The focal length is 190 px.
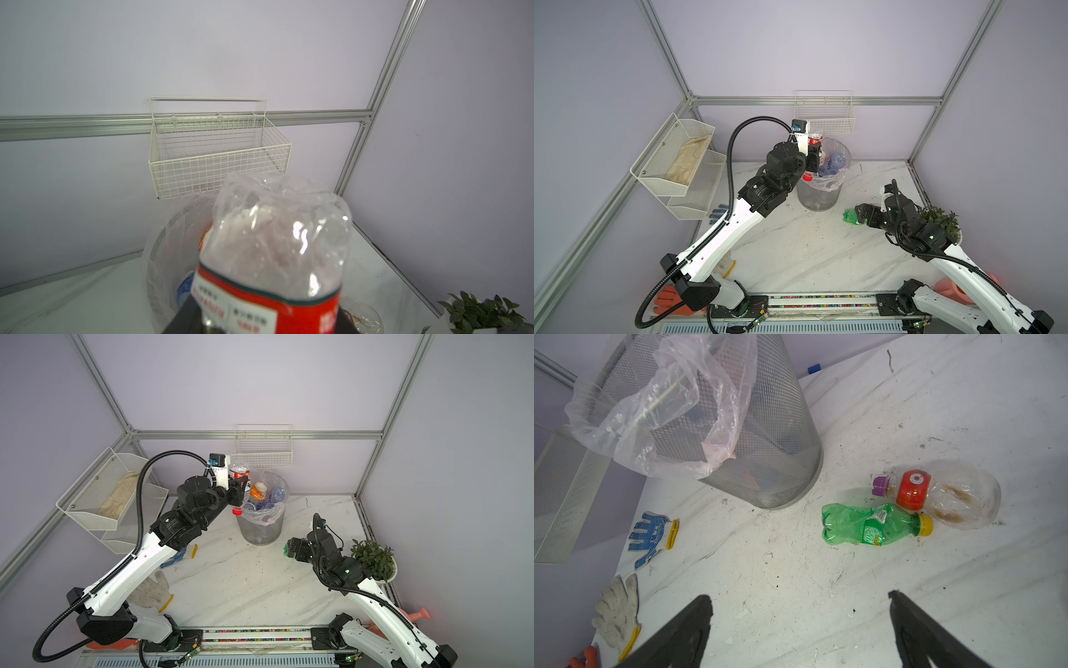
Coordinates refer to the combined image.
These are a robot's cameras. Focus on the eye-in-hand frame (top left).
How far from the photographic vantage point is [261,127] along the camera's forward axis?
53.6 cm

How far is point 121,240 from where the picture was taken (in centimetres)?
54.7

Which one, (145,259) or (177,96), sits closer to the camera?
(145,259)

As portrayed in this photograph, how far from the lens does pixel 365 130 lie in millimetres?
708

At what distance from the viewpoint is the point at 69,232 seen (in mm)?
473

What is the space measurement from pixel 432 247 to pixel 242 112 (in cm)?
69.3

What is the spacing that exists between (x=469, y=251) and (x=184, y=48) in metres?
0.846

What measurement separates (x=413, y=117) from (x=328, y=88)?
282mm

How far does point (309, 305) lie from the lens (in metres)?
0.058

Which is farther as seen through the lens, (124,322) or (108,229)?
(108,229)

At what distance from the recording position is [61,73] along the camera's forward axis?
32.2 cm

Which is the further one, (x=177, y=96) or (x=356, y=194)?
(x=356, y=194)

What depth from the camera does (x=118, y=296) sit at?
47.3cm

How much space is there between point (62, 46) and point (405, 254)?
101.7 centimetres

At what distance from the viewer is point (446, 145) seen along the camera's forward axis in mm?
518

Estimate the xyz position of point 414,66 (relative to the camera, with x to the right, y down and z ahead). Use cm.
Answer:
(45.8, -27.4, 56.2)

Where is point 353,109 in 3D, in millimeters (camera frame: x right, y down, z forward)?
(322, -176, 656)
